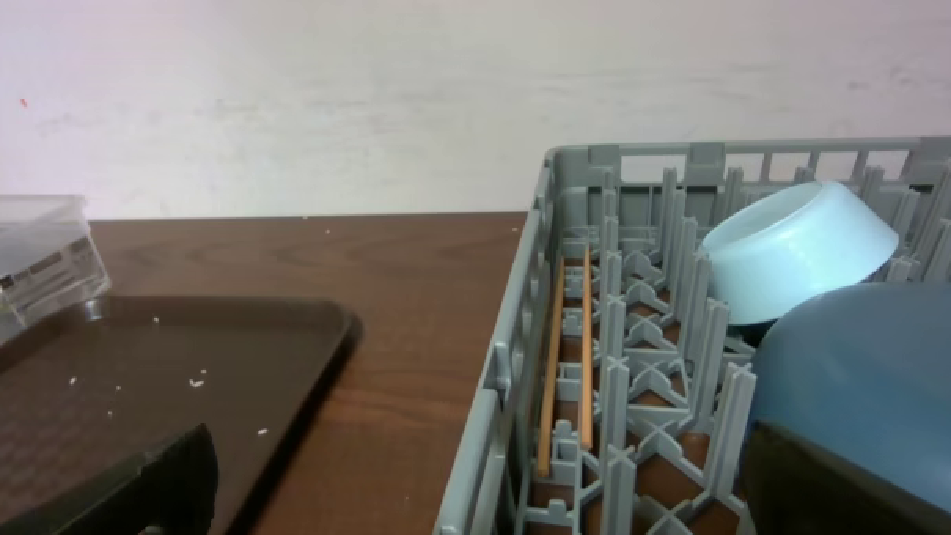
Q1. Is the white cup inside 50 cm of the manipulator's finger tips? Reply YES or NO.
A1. YES.

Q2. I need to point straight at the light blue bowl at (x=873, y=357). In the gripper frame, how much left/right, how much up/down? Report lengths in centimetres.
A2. It's 15.7 cm right and 4.2 cm down.

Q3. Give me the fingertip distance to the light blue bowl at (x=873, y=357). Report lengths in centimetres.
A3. About 19.1 cm straight-line.

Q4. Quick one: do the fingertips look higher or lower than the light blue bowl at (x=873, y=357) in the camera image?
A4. In the camera image, the fingertips appear lower than the light blue bowl at (x=873, y=357).

